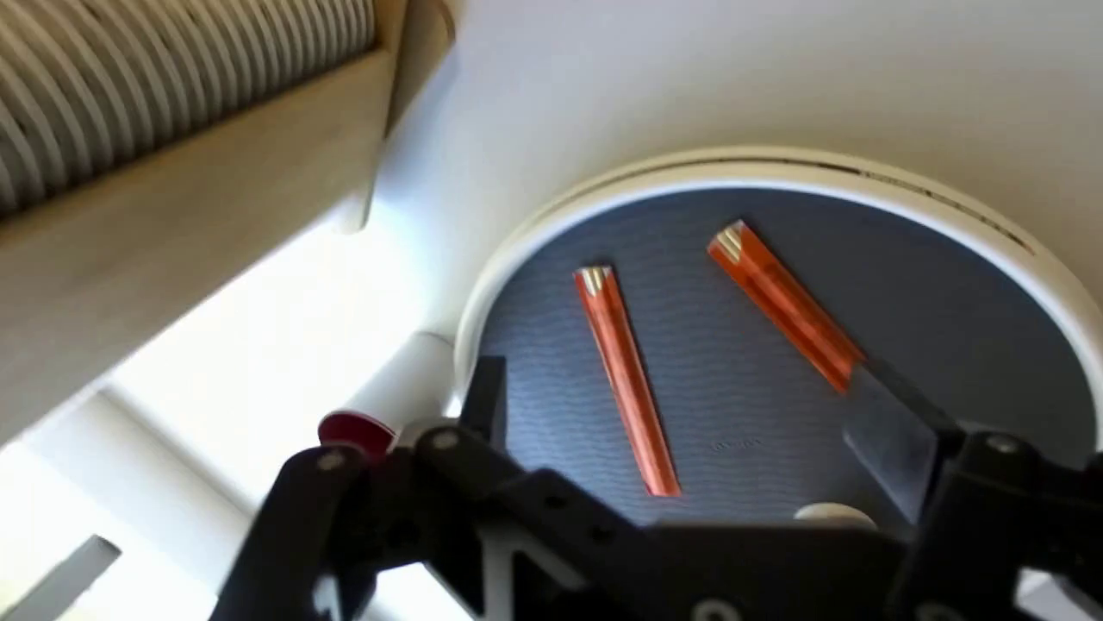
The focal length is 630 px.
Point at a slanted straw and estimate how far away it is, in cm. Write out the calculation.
Location: (781, 297)
Edge pixels: (772, 320), (805, 289)
Size in pixels = sqrt((805 - 772)^2 + (320 - 289)^2) = 45 px
Real size ≈ 2.7 cm
Depth = focal length * real size / size in pixels = 630 * 2.7 / 45 = 37.8 cm
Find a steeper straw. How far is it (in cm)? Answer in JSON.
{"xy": [626, 380], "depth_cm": 47.0}
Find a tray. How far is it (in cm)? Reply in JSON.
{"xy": [956, 292], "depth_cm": 34.7}
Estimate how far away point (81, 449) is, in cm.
80.4
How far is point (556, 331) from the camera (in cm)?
46.7
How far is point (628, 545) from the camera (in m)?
0.082
